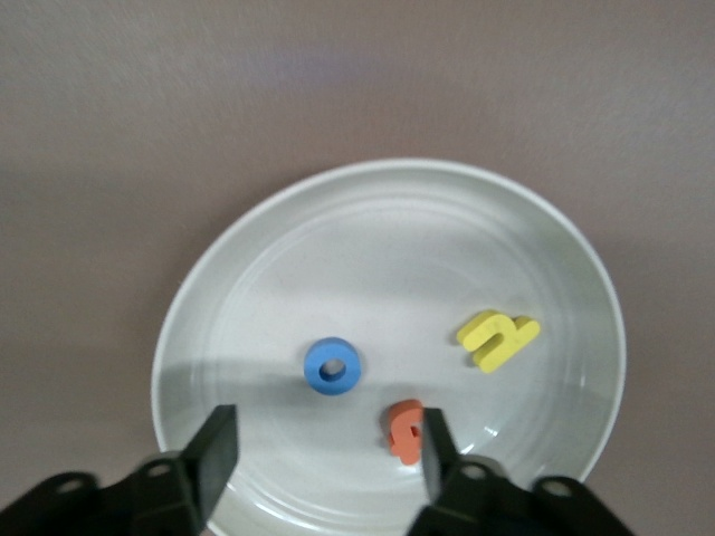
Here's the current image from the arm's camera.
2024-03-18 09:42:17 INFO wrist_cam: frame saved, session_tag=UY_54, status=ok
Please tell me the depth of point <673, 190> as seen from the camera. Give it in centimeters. 19.4 cm
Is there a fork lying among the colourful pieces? No, there isn't
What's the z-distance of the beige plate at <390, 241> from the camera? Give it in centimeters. 18.3 cm
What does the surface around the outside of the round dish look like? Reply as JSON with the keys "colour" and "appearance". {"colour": "greyish brown", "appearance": "plain and smooth"}
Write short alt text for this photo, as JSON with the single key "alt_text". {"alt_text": "Blue, yellow and orange-red character-shaped pieces in a round pale dish, with dark gripper jaws at the bottom edge"}
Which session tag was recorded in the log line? UY_54
